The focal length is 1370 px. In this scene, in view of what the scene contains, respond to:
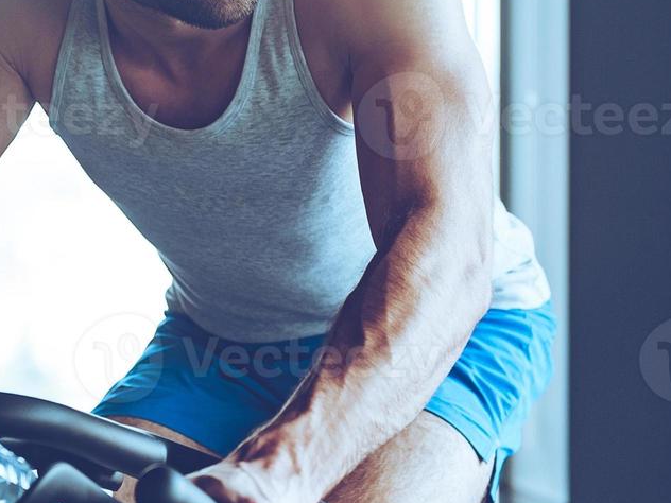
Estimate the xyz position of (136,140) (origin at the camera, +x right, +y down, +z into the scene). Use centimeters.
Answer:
(-22, -12, 149)

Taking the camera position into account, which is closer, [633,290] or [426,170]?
[426,170]

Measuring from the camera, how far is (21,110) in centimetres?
157

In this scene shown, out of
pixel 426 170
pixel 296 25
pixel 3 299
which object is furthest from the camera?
pixel 3 299

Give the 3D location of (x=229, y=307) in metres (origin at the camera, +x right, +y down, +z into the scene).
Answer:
(-0.13, 0.07, 1.64)

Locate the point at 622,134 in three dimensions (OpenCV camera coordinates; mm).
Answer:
(578, -240, 2833)

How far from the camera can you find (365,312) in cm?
111

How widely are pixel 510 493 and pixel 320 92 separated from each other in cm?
165

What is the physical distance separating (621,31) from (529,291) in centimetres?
129

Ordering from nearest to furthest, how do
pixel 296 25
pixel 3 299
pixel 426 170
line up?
1. pixel 426 170
2. pixel 296 25
3. pixel 3 299

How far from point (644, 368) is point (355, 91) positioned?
5.50 feet

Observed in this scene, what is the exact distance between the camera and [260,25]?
1.46 meters

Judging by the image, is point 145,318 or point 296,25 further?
point 145,318

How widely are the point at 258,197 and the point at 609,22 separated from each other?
1.51 meters

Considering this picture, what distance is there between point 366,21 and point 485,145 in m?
0.19

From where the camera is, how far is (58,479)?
74cm

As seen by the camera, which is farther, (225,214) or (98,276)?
(98,276)

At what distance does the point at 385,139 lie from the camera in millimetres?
1272

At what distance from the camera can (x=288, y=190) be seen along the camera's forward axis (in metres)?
1.50

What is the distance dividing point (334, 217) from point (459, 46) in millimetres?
284

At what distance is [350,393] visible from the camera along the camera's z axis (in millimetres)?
1044

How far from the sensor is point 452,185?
123cm

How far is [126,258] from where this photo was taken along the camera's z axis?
264 centimetres
